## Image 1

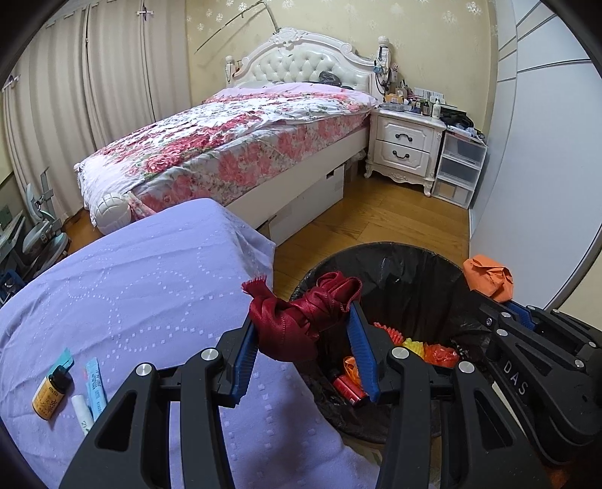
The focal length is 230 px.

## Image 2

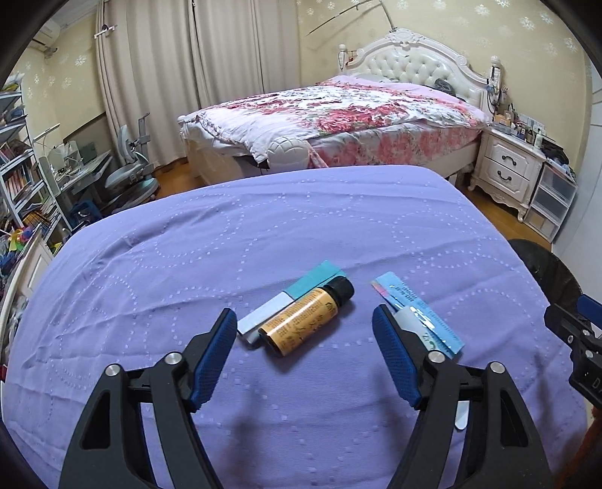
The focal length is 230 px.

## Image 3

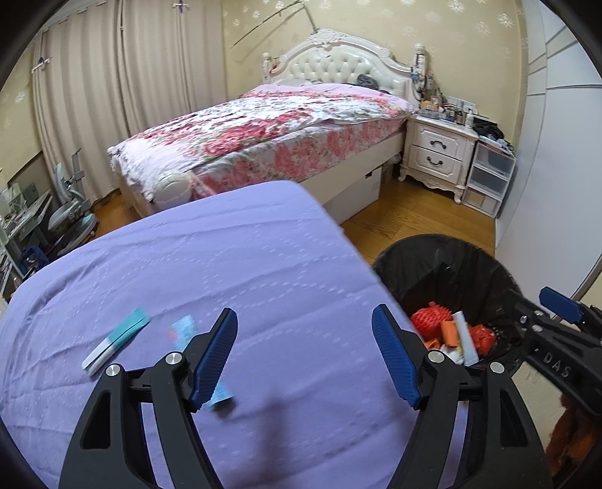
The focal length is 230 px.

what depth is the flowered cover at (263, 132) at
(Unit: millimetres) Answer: 633 mm.
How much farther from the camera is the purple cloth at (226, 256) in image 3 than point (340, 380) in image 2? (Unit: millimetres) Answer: 104 mm.
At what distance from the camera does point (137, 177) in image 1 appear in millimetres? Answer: 437 mm.
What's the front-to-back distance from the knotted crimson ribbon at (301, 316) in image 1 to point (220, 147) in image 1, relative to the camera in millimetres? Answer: 495 mm.
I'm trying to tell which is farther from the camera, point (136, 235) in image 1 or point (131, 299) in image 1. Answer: Point (136, 235) in image 1.
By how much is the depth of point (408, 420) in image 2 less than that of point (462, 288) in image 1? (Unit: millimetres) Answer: 176 mm.
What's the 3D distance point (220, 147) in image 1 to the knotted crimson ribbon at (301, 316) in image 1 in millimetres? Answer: 648 mm.
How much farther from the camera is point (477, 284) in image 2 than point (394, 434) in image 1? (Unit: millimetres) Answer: 116 mm.
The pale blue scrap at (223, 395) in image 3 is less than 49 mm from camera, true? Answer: No.
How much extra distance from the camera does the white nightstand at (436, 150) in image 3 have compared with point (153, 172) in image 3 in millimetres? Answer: 859 mm.
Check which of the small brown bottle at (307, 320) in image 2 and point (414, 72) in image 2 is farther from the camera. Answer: Point (414, 72) in image 2.
